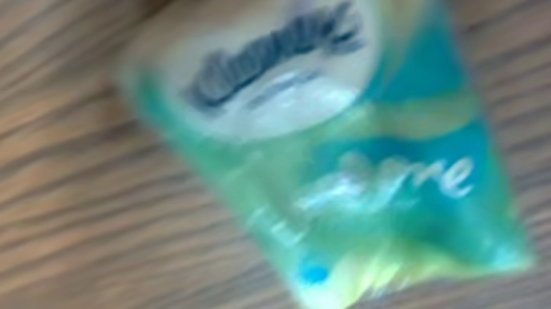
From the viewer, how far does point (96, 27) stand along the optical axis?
4.75 inches

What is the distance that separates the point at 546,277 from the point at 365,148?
8.2 cm

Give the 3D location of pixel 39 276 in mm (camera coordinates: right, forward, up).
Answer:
(-70, 162, -36)

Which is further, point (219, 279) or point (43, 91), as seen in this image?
point (219, 279)

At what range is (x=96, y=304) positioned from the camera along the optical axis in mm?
169

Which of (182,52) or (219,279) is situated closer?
(182,52)

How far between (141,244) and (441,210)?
3.09 inches

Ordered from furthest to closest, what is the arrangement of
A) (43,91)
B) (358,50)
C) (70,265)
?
(70,265) > (43,91) > (358,50)

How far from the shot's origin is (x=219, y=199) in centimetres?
14.7

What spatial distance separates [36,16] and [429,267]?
3.94 inches

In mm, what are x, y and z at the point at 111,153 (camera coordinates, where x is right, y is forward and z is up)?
(-41, 138, 0)

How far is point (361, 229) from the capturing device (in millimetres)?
121

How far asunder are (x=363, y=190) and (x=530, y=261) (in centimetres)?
6.8

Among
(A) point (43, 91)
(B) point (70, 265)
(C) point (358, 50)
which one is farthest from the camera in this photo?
(B) point (70, 265)

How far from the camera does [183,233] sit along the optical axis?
0.153m

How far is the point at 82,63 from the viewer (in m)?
0.125

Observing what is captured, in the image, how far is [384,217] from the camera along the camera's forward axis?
0.120m

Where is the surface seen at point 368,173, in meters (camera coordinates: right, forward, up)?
(0.017, 0.114, -0.004)

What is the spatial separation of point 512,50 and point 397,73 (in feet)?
0.117

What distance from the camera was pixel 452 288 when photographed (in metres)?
0.165

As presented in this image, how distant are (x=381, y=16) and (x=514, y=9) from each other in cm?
3.7

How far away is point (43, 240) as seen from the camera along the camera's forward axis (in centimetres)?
15.4

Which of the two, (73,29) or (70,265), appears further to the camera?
(70,265)
